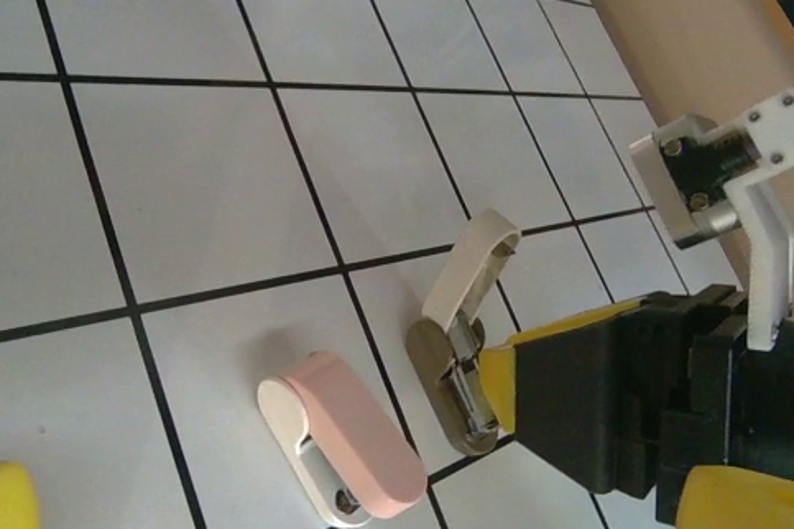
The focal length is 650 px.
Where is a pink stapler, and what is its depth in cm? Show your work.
Location: (357, 469)
Opposite edges: (300, 365), (386, 517)
Size in the image = √((386 − 300)² + (517 − 365)²) = 175 px
Actual size ≈ 6.0 cm
Depth = focal length × actual size / size in the image = 650 × 6.0 / 175 = 22.3 cm
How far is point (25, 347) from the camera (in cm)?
21.1
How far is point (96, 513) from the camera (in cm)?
20.3
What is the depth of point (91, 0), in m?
0.282
